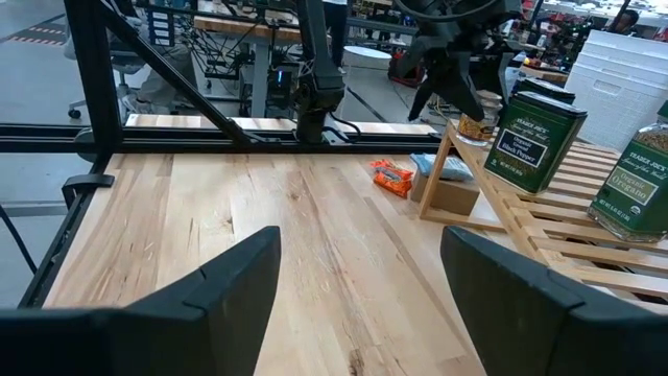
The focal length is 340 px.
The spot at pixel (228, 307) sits 7 cm from the camera.
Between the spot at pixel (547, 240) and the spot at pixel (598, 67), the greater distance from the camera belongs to the spot at pixel (598, 67).
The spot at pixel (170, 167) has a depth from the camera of 57 cm.
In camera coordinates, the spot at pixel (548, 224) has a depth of 28 cm.
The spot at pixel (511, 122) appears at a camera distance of 32 cm.
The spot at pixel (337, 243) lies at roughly 47 cm from the camera.
